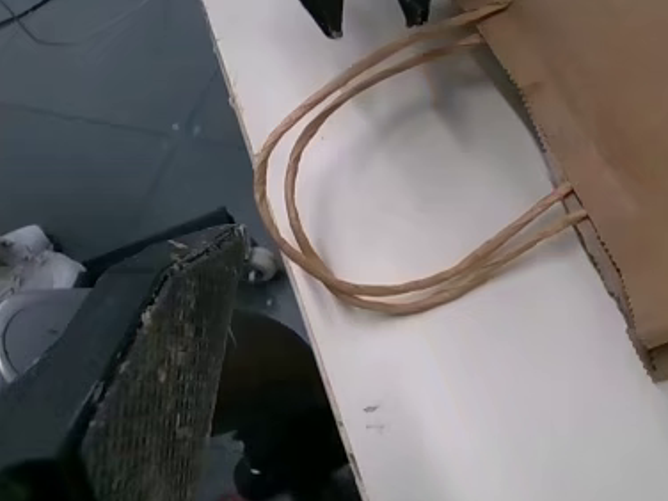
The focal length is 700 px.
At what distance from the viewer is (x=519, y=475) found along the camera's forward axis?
19.9 cm

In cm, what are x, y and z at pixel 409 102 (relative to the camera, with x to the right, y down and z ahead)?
(2.9, -5.7, 26.4)

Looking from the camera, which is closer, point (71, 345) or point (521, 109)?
point (71, 345)

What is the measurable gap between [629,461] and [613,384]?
2.1cm

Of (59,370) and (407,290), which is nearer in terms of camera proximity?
(59,370)

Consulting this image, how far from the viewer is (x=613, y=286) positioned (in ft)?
0.683

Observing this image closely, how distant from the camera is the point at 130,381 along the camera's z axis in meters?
0.070

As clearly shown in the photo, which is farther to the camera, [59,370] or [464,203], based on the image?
[464,203]

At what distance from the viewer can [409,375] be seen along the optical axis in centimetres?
22.0

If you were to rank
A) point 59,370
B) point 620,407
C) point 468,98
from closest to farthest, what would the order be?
point 59,370, point 620,407, point 468,98

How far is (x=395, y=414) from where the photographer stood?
0.216 meters

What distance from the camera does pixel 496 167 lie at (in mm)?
243

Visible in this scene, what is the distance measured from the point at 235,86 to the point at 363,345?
0.413 feet

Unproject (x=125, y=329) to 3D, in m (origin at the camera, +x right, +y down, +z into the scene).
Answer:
(-0.020, 0.008, 0.072)

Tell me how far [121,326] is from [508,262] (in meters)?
0.173

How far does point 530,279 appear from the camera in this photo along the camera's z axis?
0.222m

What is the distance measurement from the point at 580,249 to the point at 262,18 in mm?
174

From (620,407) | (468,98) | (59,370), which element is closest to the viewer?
(59,370)

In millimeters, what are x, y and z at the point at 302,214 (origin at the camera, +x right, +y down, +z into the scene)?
(-11, -13, 253)

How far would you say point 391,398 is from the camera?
218 millimetres

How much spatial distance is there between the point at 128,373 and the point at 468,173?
192 mm

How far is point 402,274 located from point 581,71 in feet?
0.296

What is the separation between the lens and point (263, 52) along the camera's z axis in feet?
0.970
